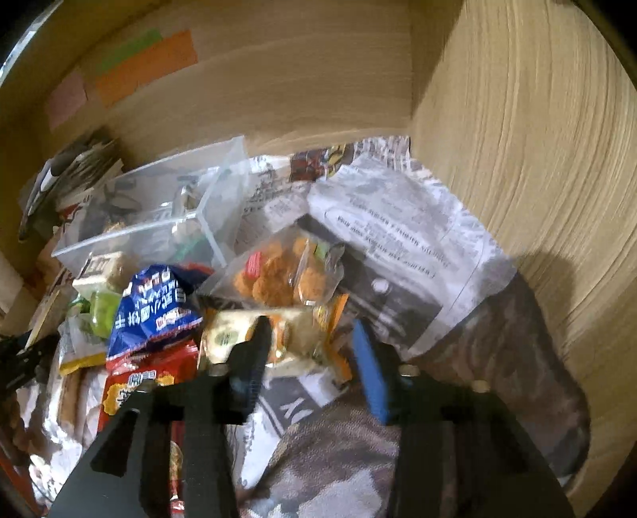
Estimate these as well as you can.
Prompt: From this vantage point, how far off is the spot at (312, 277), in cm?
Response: Close to 15.7 centimeters.

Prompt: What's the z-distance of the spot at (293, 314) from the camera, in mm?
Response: Somewhere near 139 millimeters.

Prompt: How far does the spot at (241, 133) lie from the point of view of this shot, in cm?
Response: About 33.7 centimeters.

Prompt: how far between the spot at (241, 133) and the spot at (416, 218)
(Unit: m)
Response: Best guess: 0.289 meters.

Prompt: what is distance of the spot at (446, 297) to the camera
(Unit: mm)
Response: 165 millimeters from the camera.

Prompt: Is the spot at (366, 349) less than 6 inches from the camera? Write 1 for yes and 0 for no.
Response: 1

